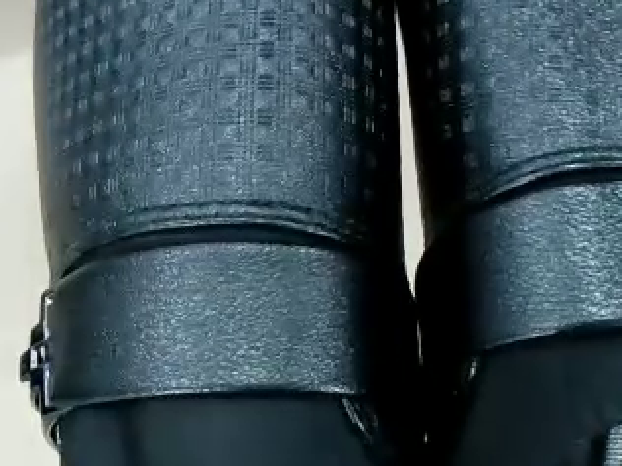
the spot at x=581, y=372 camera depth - 9.5 centimeters
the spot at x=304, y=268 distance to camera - 10.4 centimeters
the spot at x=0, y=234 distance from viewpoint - 36.9 centimeters
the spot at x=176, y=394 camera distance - 9.6 centimeters
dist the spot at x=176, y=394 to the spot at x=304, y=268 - 2.6 centimeters
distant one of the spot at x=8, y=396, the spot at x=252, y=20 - the spot at x=8, y=396
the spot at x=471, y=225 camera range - 11.1 centimeters
